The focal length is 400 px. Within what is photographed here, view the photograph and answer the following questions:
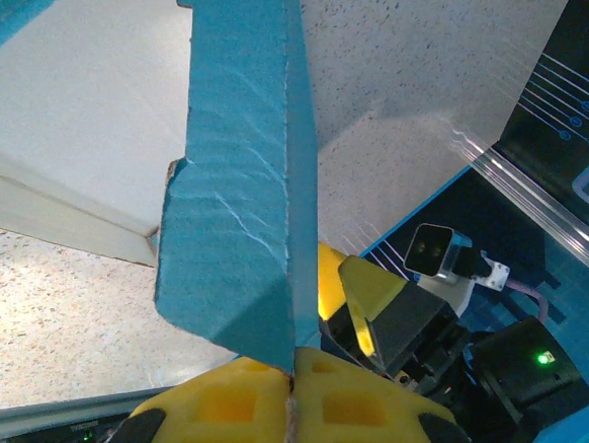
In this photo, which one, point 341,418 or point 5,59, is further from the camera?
point 5,59

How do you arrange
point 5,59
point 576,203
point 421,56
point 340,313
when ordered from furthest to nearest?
1. point 576,203
2. point 421,56
3. point 340,313
4. point 5,59

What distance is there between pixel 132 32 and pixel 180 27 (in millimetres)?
23

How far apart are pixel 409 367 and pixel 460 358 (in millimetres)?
68

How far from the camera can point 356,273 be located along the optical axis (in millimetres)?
260

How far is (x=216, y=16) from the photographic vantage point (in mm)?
79

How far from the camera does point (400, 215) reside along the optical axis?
2.305 ft

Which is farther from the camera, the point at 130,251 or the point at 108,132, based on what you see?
the point at 130,251

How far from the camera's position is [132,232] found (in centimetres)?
27.1

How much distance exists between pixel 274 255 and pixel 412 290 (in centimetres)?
19.8

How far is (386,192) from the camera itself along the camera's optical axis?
0.554 meters

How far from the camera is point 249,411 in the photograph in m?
0.070

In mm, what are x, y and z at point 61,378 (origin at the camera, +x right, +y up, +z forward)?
(-221, -149, 363)

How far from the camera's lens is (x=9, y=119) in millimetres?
163

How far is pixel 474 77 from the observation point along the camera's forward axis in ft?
1.455

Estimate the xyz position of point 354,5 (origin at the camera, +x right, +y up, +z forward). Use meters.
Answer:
(0.037, 0.133, 0.242)

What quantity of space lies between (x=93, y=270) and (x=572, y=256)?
77.7cm
